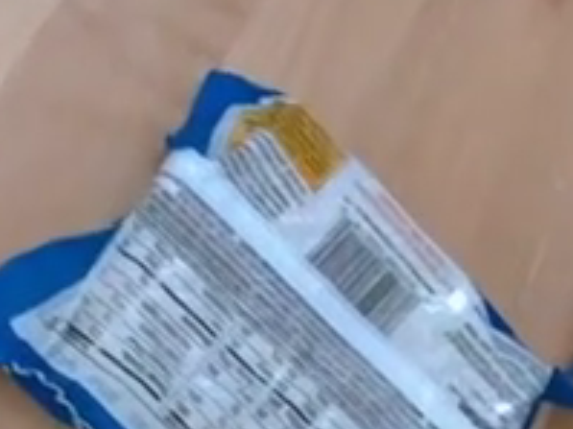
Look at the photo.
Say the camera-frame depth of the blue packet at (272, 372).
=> Depth: 21.4 centimeters.
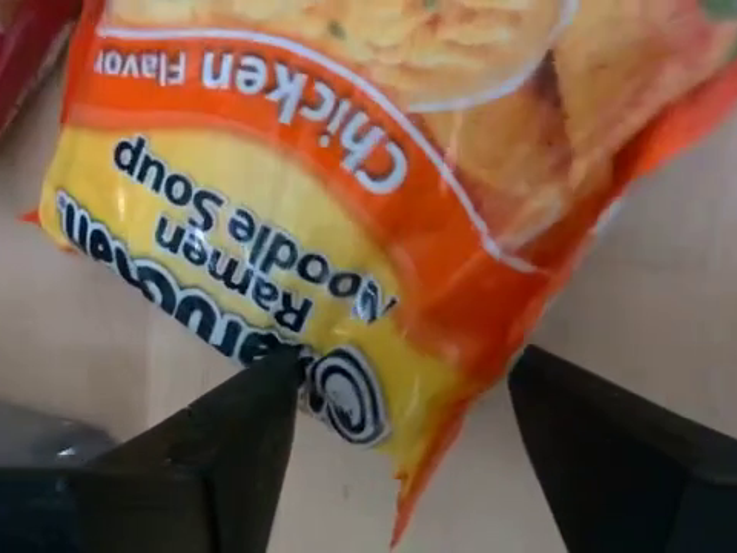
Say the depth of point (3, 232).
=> Depth: 16.5 centimeters.
